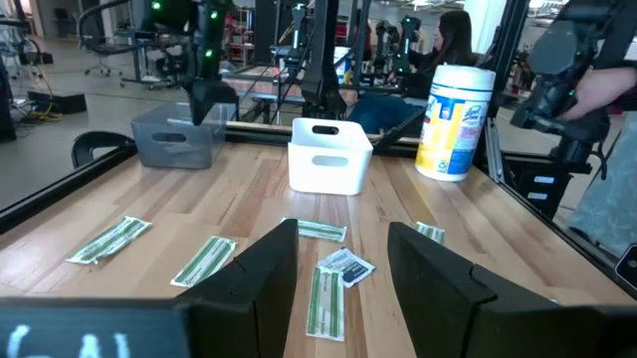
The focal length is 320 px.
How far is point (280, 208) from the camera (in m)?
0.488
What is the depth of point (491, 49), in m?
0.703
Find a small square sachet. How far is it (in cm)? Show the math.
Pixel: (346, 268)
Endpoints: (330, 254), (363, 279)
Size in pixels = √((363 - 330)² + (279 - 254)²) = 41 px
Physical size ≈ 5.1 cm
Distance from the camera = focal length · physical size / size in pixels = 320 · 5.1 / 41 = 39.8 cm
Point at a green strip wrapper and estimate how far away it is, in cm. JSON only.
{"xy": [325, 300], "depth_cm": 32.1}
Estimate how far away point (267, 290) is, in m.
0.062
